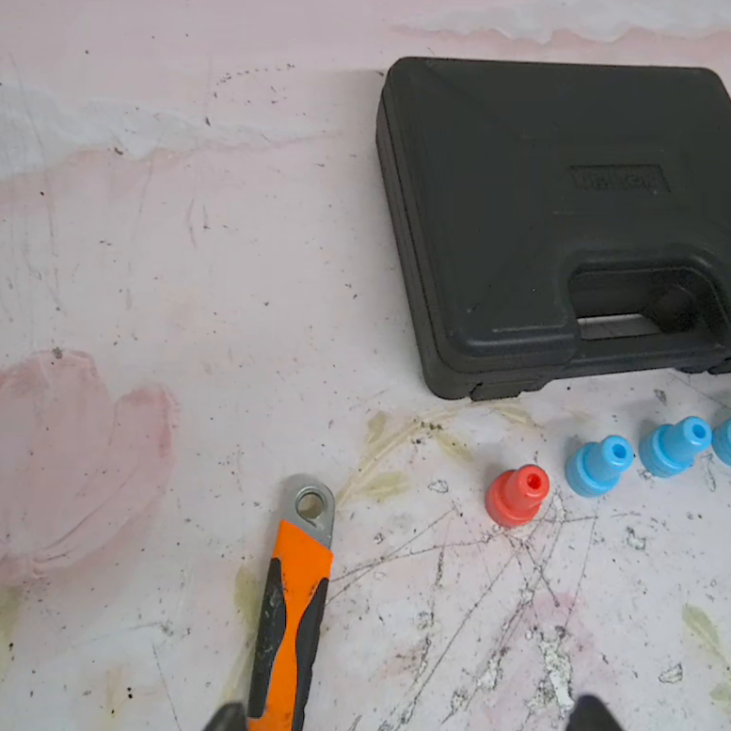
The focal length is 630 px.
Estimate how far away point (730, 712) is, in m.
0.32
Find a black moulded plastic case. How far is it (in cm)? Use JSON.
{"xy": [595, 234], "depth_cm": 33.9}
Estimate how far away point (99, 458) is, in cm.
30.6
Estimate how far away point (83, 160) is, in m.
0.37
